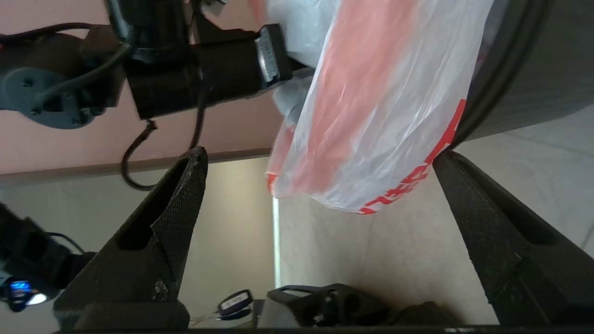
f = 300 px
In this photo, does the point at (267, 65) lie less than 570 millimeters from the point the shot was taken from?
yes
Which is more close to camera, the point at (101, 59) or the point at (284, 99)? Tell me briefly.
The point at (101, 59) is closer.
Next, the distance between the point at (284, 99) and the point at (101, 59). Tell me briefly.
Close to 171 millimeters.
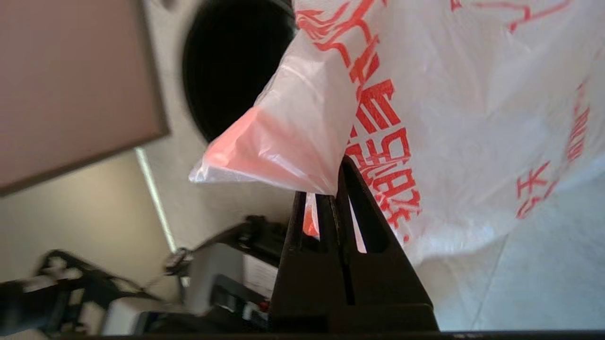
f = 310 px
In this photo, does the point at (136, 20) lie less than 2000 millimeters from the point the shot was taken from?
yes
Which is more close to camera, the point at (55, 269) or the point at (473, 260)? Tell me briefly.
The point at (55, 269) is closer.
Next, the distance between the point at (550, 256) and the point at (520, 306). Tell me briefly.
Close to 136 millimeters.
